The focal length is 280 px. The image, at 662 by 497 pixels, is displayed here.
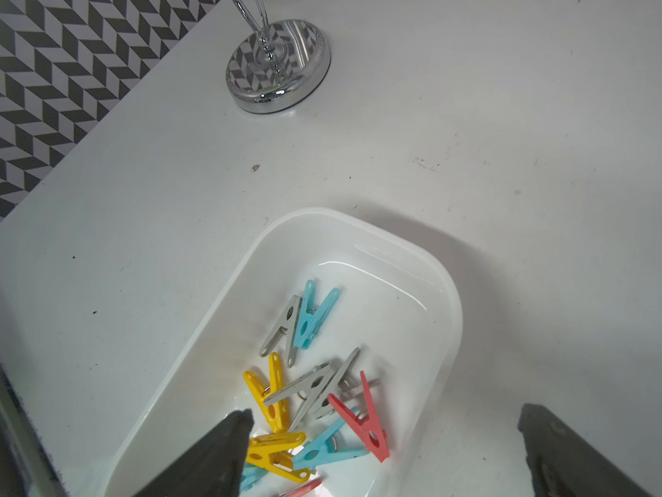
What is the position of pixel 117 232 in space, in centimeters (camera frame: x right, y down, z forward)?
(-25.4, -1.7, 36.5)

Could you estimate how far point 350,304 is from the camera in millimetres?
239

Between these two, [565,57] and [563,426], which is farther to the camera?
[565,57]

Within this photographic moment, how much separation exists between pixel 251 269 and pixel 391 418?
15.1 cm

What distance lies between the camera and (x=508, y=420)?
0.575ft

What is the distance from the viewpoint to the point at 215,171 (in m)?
0.36

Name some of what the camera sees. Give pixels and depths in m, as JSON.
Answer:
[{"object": "storage box", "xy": [401, 302], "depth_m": 0.226}]

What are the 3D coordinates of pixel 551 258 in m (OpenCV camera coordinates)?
(0.177, 0.007, 0.205)

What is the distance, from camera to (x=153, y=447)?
8.15 inches

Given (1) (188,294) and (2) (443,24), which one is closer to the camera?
(1) (188,294)

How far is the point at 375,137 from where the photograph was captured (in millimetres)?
304

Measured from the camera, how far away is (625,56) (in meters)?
0.26

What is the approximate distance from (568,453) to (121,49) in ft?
2.22

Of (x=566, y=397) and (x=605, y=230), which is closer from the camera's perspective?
(x=566, y=397)

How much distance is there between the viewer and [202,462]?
0.232ft

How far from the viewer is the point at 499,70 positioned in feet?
0.96

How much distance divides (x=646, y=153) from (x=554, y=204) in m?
0.09

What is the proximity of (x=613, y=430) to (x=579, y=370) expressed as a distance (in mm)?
35
